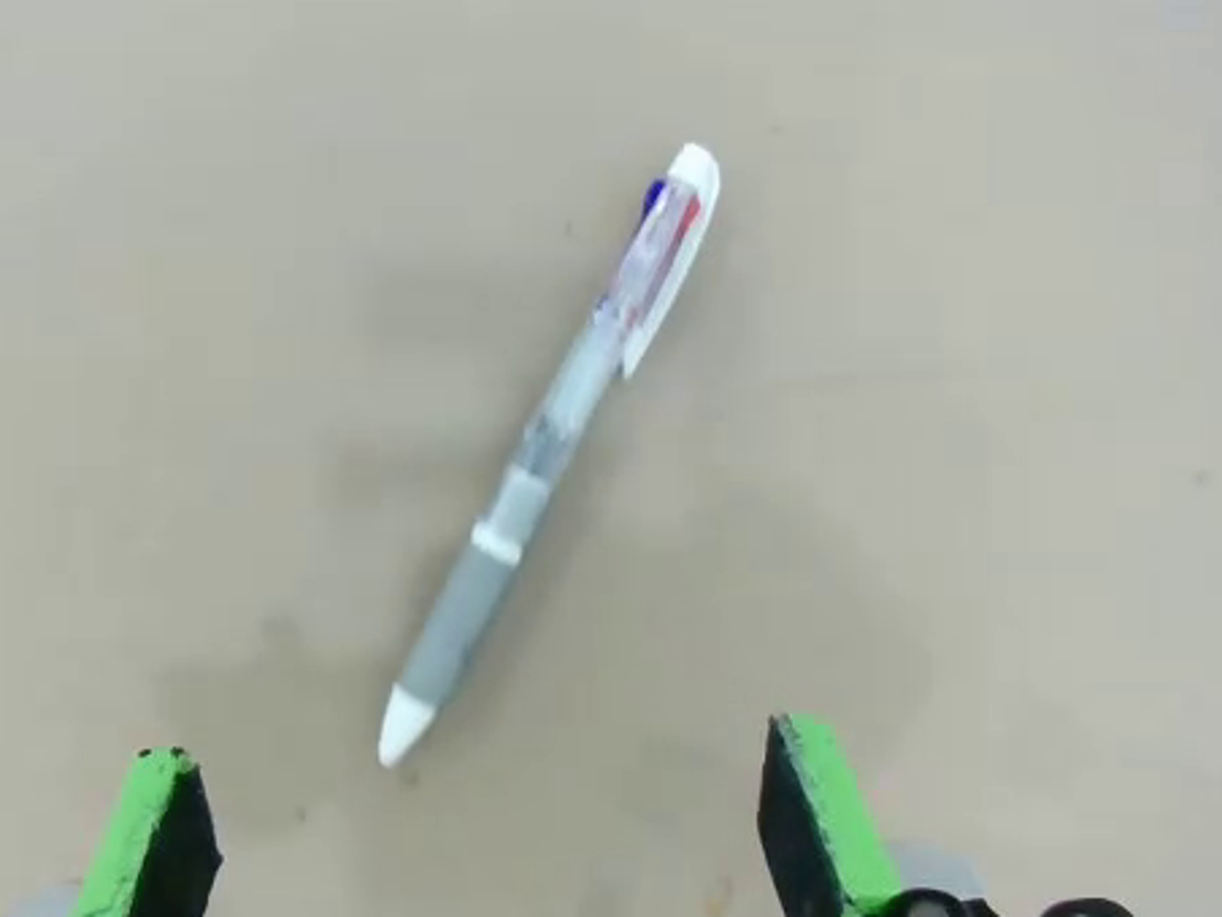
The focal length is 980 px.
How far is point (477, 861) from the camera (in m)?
0.22
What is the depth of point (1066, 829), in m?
0.22
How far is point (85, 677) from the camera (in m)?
0.21
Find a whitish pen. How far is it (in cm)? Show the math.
Position in the image: (552, 472)
Opposite edges: (387, 766), (710, 154)
Size in the image = √((710 - 387)² + (766 - 154)²) = 692 px
Real size ≈ 14.9 cm
Distance from the camera = focal length × real size / size in the image = 980 × 14.9 / 692 = 21.1 cm
